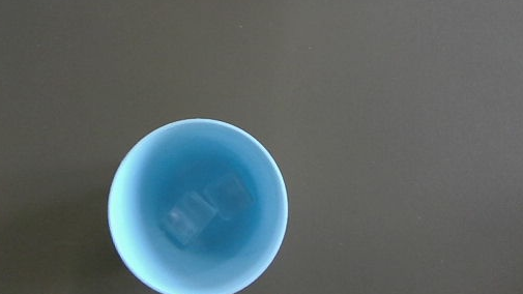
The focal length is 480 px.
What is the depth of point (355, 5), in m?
0.32
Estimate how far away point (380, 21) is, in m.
0.31
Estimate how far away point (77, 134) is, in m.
0.29
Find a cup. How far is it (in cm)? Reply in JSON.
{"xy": [198, 200], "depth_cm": 27.5}
